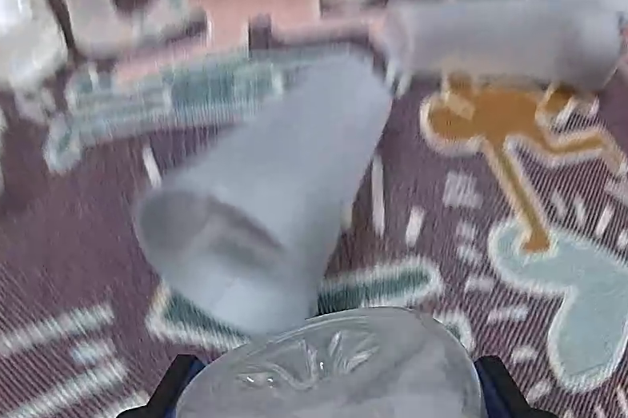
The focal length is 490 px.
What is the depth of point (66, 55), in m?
0.33
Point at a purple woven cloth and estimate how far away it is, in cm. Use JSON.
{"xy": [554, 224], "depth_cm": 29.5}
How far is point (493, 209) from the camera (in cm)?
29.5
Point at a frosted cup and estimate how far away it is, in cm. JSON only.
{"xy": [243, 224], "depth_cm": 17.2}
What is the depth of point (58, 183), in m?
0.26
